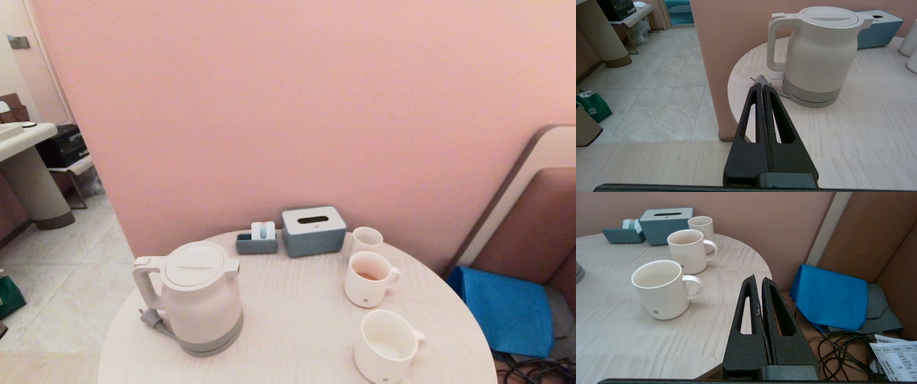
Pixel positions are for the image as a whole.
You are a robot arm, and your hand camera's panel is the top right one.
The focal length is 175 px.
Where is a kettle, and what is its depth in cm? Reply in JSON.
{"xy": [816, 53], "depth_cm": 33.1}
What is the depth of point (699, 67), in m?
1.889
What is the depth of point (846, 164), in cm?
30.7
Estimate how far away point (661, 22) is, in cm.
254.8
